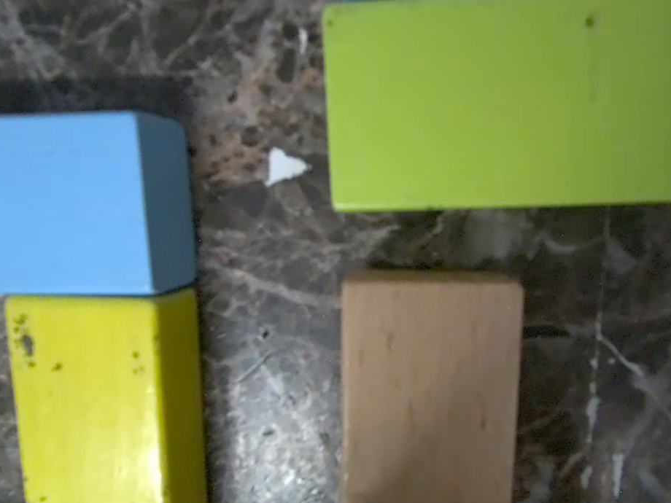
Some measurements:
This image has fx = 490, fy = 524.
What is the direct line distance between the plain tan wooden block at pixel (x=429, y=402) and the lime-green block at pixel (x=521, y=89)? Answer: Approx. 1.9 inches.
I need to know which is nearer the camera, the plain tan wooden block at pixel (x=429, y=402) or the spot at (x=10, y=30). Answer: The plain tan wooden block at pixel (x=429, y=402).
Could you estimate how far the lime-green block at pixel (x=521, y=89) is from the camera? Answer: Approx. 2.8 inches.
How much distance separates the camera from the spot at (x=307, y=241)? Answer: Approx. 3.8 inches.
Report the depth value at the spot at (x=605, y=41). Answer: Approx. 2.7 inches.
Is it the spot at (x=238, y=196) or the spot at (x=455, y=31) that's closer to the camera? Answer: The spot at (x=455, y=31).
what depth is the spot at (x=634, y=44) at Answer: Approx. 2.7 inches.
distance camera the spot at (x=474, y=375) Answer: Approx. 3.0 inches.
